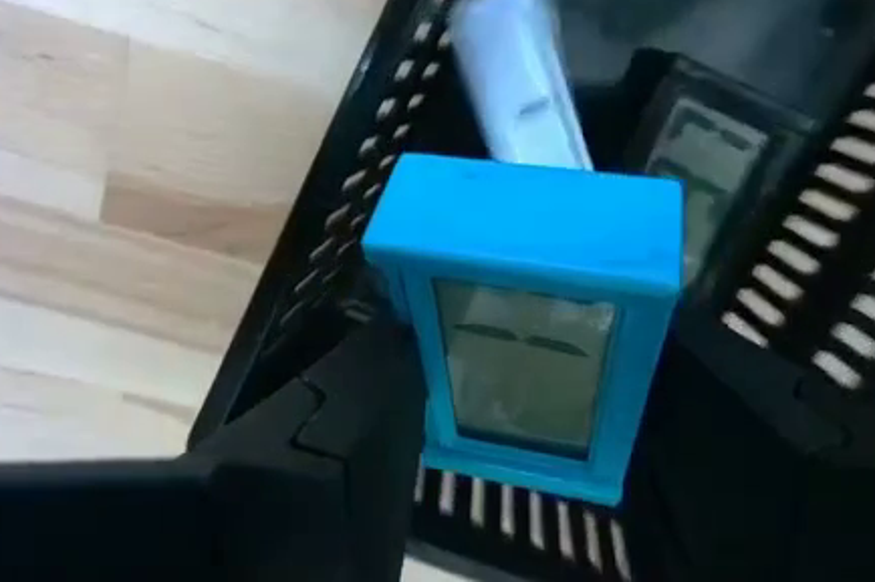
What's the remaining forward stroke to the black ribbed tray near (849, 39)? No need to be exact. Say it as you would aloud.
six centimetres
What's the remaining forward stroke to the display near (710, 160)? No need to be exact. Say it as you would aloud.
five centimetres
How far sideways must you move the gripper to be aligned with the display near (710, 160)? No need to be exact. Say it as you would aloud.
right four centimetres
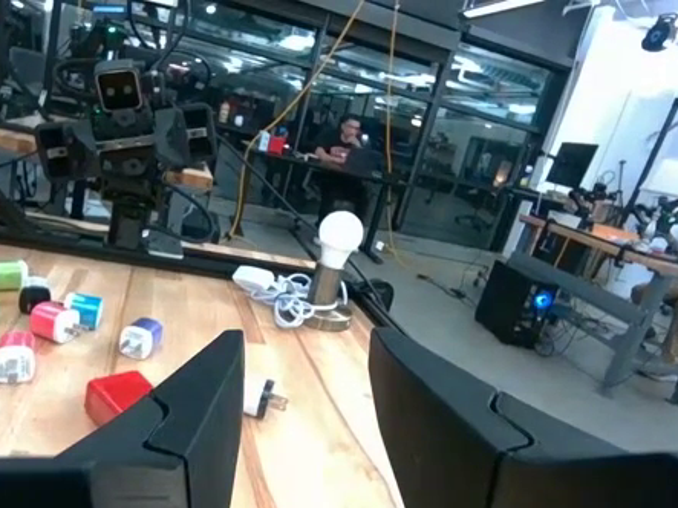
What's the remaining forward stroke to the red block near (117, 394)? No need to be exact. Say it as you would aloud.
twenty-three centimetres
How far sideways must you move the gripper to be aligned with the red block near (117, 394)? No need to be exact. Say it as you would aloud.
left thirteen centimetres
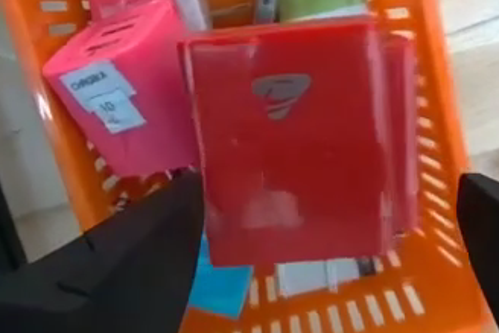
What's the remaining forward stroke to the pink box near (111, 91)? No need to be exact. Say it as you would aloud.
two centimetres
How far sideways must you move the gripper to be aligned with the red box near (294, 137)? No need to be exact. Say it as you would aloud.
left one centimetre
